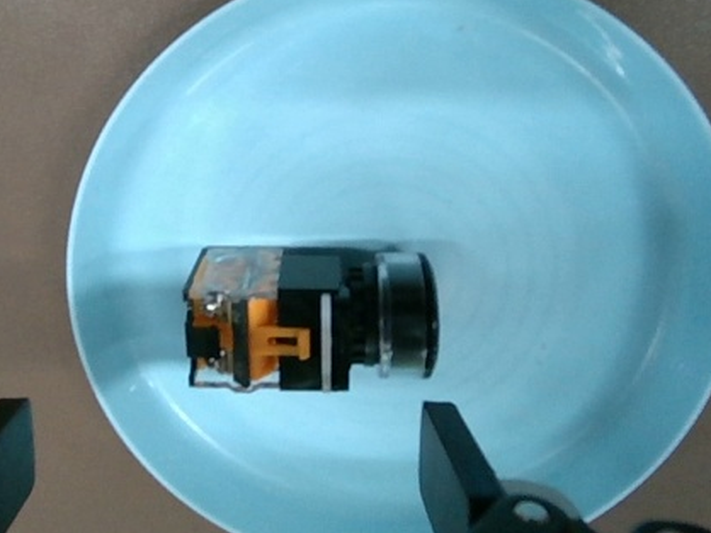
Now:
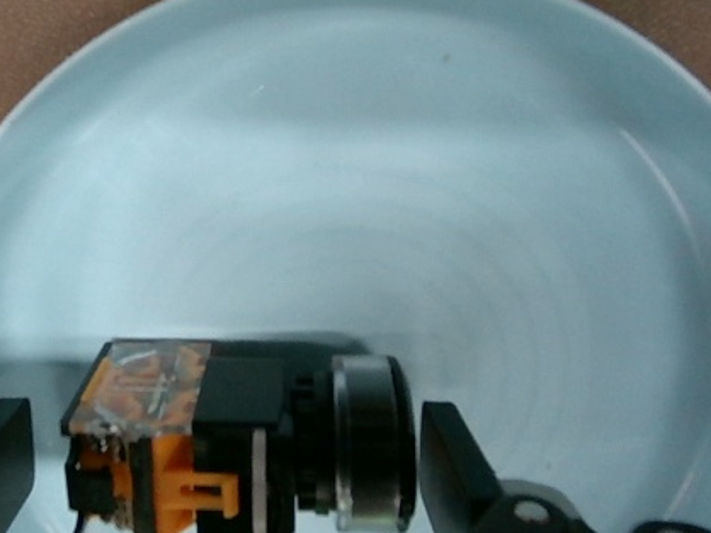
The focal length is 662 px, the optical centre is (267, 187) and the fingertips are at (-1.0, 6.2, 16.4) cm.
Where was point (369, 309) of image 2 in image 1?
[403, 222]
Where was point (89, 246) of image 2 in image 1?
[191, 174]
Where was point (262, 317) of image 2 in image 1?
[321, 228]
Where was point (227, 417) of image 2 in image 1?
[303, 286]
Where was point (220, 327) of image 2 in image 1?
[289, 236]
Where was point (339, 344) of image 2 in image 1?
[380, 248]
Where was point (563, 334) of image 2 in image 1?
[553, 242]
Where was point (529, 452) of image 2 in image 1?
[528, 336]
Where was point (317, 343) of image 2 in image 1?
[362, 248]
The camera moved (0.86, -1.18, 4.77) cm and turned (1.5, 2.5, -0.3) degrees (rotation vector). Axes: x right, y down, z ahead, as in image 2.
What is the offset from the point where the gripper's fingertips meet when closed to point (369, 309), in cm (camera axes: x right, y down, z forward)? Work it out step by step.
Same point in image 1: (403, 222)
Lens distortion: small
Corrected for the turn = (403, 222) rotated by (-1.5, -2.5, 0.3) degrees = (373, 240)
Shift in y = 240 − 309 = -69 px
Pixels from centre = 240 − 187 = 53 px
Depth = (focal length × move down − pixels from centre × move ahead) / shift = (662 × (-1.18) − 53 × 4.77) / (-69) = (-781.16 − 252.81) / (-69) = -1033.97 / (-69) = 15.0 cm
Right of the camera = (x − centre x) × depth / focal length = (369 − 267) × 15.0 / 662 = 2.3 cm
Down from the camera = (y − centre y) × depth / focal length = (309 − 187) × 15.0 / 662 = 2.8 cm
From the fingertips = (right, down, depth) − fingertips = (2.3, 2.8, 15.0) − (-1.0, 6.2, 16.4) = (3.3, -3.4, -1.4) cm
Would the fingertips close on that exact spot? no
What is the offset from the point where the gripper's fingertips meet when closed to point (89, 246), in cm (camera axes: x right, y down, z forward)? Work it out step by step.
Same point in image 1: (191, 174)
Lens distortion: small
Corrected for the turn = (191, 174) rotated by (-1.5, -2.5, 0.3) degrees = (162, 191)
Shift in x = 162 − 89 = 73 px
Pixels from centre = 162 − 267 = -105 px
Depth = (focal length × move right − pixels from centre × move ahead) / shift = (662 × 0.86 − (-105) × 4.77) / 73 = (569.32 − (-500.85)) / 73 = 1070.17 / 73 = 14.7 cm
Right of the camera = (x − centre x) × depth / focal length = (89 − 267) × 14.7 / 662 = -4.0 cm
Down from the camera = (y − centre y) × depth / focal length = (246 − 187) × 14.7 / 662 = 1.3 cm
From the fingertips = (right, down, depth) − fingertips = (-4.0, 1.3, 14.7) − (-1.0, 6.2, 16.4) = (-3.0, -4.9, -1.7) cm
Would the fingertips close on that exact spot? no
